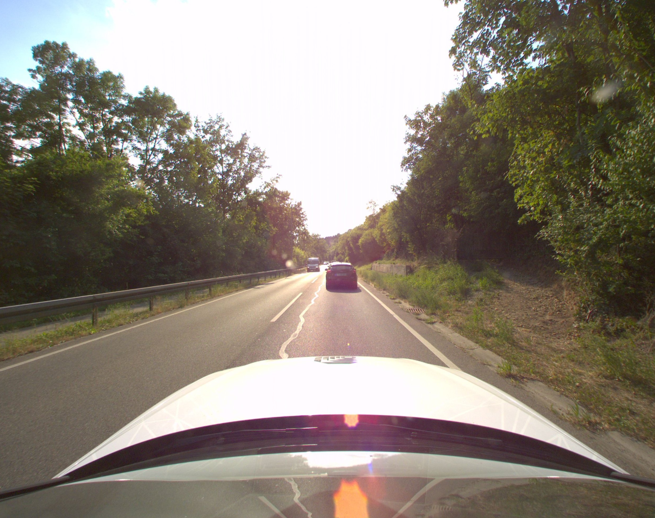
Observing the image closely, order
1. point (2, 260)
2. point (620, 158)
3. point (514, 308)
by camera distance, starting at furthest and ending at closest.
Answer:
point (2, 260)
point (514, 308)
point (620, 158)

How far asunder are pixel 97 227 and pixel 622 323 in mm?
15049

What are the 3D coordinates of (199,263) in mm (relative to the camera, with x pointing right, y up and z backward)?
(-8805, -299, -17843)

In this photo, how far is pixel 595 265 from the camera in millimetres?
5553

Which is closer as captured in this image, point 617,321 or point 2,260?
point 617,321

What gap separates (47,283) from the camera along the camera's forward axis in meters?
10.0

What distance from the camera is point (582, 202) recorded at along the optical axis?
4.28m

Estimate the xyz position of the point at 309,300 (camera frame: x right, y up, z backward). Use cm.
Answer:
(-68, -161, -1011)

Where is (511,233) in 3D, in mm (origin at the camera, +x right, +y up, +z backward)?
(8278, 1143, -11313)

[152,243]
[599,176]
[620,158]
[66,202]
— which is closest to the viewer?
[620,158]

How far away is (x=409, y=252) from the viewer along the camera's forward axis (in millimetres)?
19799

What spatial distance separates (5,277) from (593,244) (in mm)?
16497

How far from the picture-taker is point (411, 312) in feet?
24.6

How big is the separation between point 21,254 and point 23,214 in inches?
52.0

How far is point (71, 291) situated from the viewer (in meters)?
9.61

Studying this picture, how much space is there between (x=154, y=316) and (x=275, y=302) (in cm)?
379

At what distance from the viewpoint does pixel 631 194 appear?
343cm

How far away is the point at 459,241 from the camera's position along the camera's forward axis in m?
12.9

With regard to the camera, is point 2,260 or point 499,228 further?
point 499,228

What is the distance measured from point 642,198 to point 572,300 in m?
2.86

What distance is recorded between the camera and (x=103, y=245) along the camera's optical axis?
10431 millimetres

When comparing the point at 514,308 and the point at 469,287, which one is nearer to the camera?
the point at 514,308

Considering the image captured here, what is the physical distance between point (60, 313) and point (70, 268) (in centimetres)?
515
